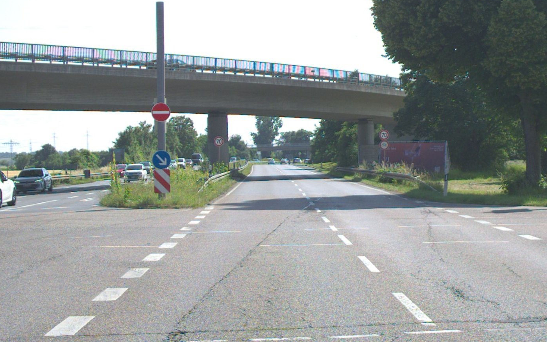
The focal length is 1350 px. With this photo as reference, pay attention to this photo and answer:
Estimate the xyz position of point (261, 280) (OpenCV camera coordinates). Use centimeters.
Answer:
(-16, 137, 1699)

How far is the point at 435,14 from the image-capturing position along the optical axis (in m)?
52.3

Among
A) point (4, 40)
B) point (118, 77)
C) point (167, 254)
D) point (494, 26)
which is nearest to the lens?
point (167, 254)

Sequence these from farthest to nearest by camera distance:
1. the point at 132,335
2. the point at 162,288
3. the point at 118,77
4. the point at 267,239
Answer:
the point at 118,77
the point at 267,239
the point at 162,288
the point at 132,335

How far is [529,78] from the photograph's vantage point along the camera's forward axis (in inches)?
1961

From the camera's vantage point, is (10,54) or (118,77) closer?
(10,54)

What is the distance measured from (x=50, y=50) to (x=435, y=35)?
27978 millimetres

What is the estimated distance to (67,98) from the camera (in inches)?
3110

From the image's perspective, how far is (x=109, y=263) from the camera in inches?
783

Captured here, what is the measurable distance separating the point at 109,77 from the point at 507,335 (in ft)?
227

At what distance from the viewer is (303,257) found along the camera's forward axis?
20.8 meters

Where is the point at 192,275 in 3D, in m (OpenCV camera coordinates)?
(-1.07, 1.37, 17.78)

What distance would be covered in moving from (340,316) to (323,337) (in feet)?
4.19

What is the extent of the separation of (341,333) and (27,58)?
2476 inches

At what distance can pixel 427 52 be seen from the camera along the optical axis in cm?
5229

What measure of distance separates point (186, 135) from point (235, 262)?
22657 millimetres

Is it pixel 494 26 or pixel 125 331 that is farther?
pixel 494 26

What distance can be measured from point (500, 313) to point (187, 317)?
3.09m

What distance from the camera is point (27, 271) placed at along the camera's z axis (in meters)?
18.5

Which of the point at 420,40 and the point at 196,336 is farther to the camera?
the point at 420,40

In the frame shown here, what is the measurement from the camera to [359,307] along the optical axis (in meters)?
13.8

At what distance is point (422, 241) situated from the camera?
81.6 ft

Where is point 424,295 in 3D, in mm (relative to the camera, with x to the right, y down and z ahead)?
(1692, 1389, 15120)
